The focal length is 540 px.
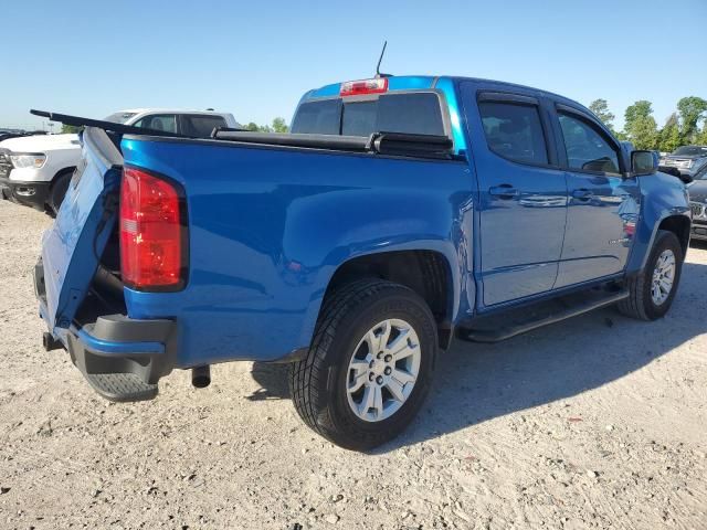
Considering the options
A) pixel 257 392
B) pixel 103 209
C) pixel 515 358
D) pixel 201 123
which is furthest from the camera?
pixel 201 123

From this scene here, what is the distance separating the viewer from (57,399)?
3139 mm

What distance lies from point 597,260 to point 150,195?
3.46 meters

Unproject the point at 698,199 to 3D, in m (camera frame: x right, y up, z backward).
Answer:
(5.59, 1.06, -8.82)

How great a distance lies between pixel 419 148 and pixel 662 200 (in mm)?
3000

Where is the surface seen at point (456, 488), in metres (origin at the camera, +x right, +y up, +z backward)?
(0.48, -1.04, -2.52)

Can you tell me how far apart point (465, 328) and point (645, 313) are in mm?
2558

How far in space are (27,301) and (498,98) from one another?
430cm

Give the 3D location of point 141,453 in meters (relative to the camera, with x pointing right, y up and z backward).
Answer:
(-1.04, -0.92, -2.67)

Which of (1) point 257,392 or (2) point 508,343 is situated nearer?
(1) point 257,392

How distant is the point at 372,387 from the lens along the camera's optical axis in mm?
2791

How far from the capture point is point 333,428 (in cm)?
265

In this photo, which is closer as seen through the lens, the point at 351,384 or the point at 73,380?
the point at 351,384

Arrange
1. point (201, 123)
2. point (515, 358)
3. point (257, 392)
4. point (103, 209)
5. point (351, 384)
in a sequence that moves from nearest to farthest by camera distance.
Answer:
1. point (103, 209)
2. point (351, 384)
3. point (257, 392)
4. point (515, 358)
5. point (201, 123)

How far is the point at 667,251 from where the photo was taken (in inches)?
203

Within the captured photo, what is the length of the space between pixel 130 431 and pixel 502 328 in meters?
2.25

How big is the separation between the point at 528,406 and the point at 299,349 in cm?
165

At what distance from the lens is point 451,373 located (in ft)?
12.4

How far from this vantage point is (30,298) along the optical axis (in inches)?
195

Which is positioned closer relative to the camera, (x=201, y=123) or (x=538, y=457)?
(x=538, y=457)

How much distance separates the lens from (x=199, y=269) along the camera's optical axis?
2.12 m

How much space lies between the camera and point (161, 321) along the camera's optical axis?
6.89ft

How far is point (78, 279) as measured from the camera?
2387 millimetres
